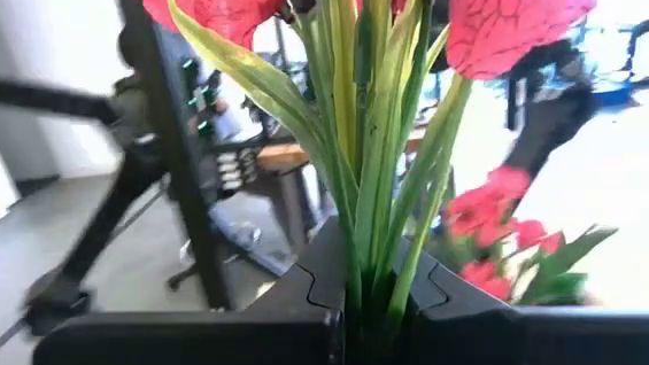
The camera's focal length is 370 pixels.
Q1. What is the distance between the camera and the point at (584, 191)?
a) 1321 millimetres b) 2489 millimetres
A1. b

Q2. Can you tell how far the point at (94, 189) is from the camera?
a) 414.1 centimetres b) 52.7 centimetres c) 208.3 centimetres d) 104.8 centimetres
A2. a

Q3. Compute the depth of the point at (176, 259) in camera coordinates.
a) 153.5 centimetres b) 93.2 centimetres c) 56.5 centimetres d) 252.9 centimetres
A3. d

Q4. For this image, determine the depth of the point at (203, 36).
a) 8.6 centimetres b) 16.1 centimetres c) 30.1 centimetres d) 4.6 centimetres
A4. a

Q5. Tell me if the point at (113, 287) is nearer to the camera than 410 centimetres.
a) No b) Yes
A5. b

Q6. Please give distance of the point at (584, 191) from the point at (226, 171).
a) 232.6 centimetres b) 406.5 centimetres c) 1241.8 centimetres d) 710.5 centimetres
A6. a

